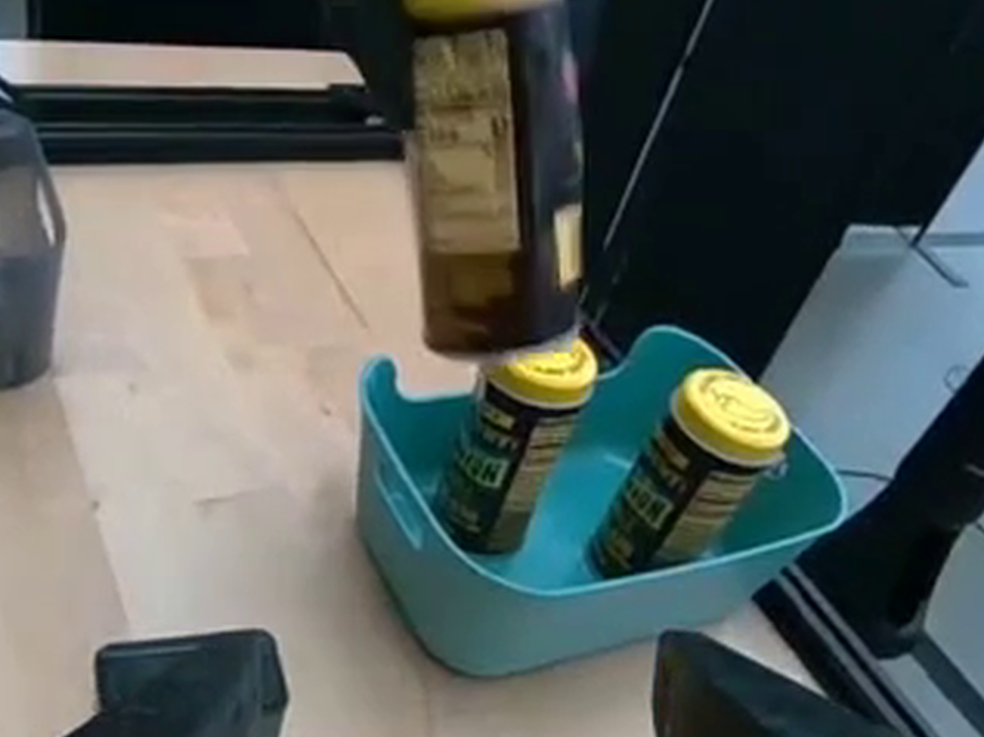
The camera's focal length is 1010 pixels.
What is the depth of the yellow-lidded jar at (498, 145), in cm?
27.4
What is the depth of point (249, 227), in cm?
65.0
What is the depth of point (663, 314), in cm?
191.4
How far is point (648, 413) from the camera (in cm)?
53.1
